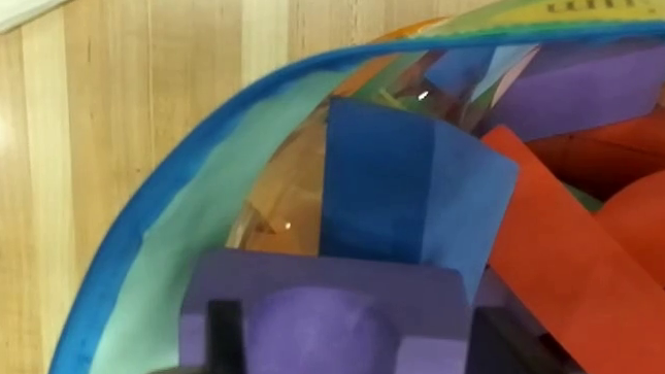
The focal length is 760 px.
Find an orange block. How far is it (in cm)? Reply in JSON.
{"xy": [570, 274], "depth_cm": 26.3}
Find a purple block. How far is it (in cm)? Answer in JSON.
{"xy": [589, 86], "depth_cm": 30.5}
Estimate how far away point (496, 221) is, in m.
0.25
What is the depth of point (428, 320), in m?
0.19
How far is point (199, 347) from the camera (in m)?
0.19
